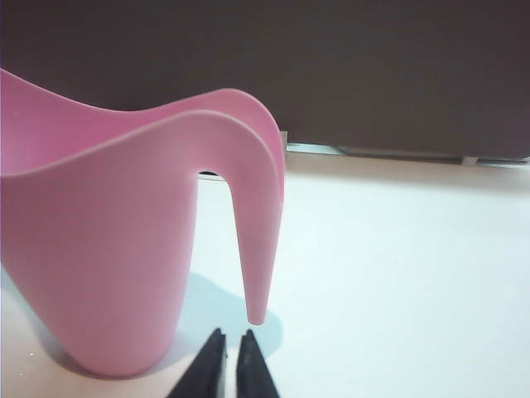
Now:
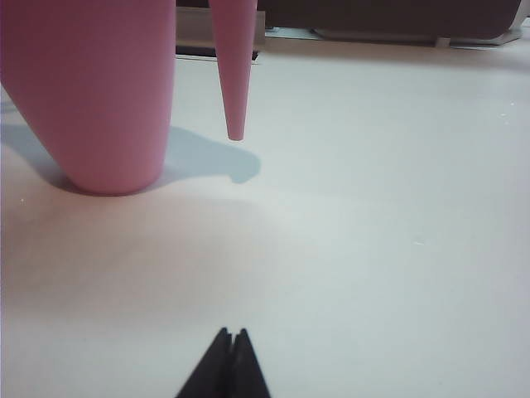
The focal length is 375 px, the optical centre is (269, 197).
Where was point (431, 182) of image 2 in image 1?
[482, 363]
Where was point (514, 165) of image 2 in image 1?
out of view
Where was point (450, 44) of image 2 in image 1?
[478, 161]
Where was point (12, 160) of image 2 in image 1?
[15, 319]
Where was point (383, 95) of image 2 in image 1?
[413, 229]
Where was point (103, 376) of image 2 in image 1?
out of view
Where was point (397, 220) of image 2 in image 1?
out of view
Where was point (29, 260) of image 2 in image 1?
out of view
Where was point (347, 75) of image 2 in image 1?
[372, 200]
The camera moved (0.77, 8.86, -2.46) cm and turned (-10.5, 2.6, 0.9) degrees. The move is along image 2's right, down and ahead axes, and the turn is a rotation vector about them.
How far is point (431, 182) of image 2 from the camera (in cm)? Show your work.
Match in image 1: (482, 363)
Lens distortion: small
With the camera's turn undone = (482, 363) rotated by (10.5, -2.6, -0.9) degrees = (450, 280)
Shift in y = 280 - 182 = 98 px
Pixels from centre = 280 - 197 = 83 px
Depth = (focal length * move down - pixels from centre * move ahead) / shift = (375 * 8.86 - 83 * (-2.46)) / 98 = (3322.5 - (-204.18)) / 98 = 3526.68 / 98 = 36.0 cm
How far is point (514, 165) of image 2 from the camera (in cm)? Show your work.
Match in image 1: out of view, so can't triangulate
Depth: about 38.5 cm
